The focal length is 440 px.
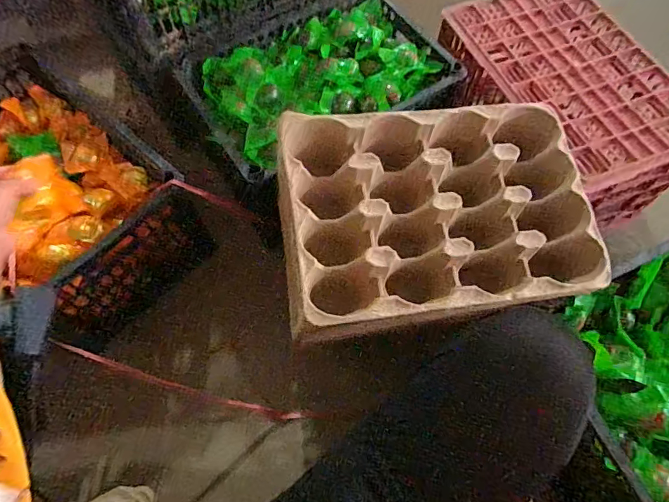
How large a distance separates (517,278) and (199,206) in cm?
53.0

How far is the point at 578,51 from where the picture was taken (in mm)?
797

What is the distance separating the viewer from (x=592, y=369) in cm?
59.6

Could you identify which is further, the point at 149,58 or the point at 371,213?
the point at 149,58

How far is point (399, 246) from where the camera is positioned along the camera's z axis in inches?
23.27

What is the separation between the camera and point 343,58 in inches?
31.77

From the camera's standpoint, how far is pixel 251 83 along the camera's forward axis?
764mm

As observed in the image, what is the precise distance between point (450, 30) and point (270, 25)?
0.349 m

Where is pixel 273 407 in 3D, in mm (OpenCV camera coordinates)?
(-104, 269, 754)

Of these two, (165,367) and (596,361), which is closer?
(596,361)

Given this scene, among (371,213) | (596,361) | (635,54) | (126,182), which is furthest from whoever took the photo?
(635,54)

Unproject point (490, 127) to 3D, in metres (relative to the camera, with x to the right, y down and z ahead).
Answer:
(0.220, -0.175, 0.621)

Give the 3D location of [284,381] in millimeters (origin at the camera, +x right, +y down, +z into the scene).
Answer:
(-88, 228, 763)

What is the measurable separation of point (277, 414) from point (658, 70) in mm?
900

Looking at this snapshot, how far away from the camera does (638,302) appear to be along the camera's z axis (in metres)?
0.632

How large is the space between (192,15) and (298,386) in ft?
2.184

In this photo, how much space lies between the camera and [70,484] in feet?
2.216

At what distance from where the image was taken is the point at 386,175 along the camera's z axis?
1.937 feet

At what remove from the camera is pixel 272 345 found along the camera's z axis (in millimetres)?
781

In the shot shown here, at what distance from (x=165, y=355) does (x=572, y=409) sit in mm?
639

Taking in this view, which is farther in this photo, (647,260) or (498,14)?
(498,14)

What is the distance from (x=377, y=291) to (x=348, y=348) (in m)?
0.239

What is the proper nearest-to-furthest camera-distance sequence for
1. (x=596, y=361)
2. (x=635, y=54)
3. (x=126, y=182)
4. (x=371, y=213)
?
1. (x=371, y=213)
2. (x=596, y=361)
3. (x=126, y=182)
4. (x=635, y=54)
